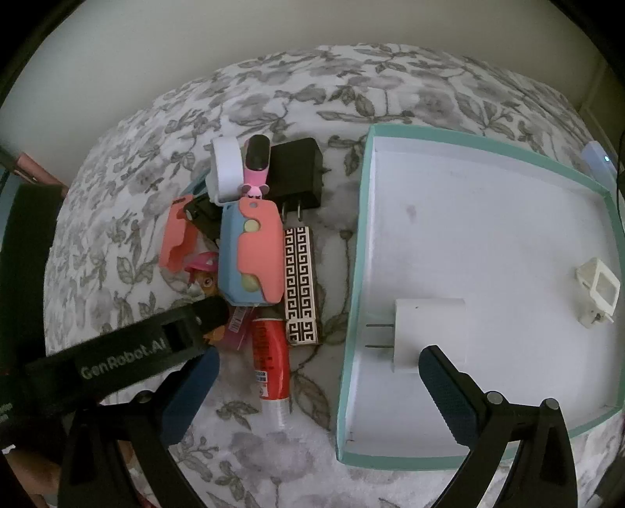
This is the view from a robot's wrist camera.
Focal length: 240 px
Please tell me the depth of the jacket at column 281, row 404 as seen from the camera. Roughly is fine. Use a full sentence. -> I can't spot any jacket.
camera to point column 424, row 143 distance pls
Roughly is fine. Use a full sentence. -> The camera is separated from point column 424, row 143 by 6 inches.
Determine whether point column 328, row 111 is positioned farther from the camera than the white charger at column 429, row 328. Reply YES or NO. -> YES.
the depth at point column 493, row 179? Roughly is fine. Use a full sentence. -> The camera sees point column 493, row 179 at a depth of 6 inches.
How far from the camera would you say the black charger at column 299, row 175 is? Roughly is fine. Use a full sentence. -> The range from the camera to the black charger at column 299, row 175 is 6 inches.
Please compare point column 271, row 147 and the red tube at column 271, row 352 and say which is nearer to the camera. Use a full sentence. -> Between point column 271, row 147 and the red tube at column 271, row 352, the one that comes first in depth is the red tube at column 271, row 352.
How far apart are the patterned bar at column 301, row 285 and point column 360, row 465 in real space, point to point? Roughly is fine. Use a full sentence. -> Measured point to point, the patterned bar at column 301, row 285 and point column 360, row 465 are 5 inches apart.
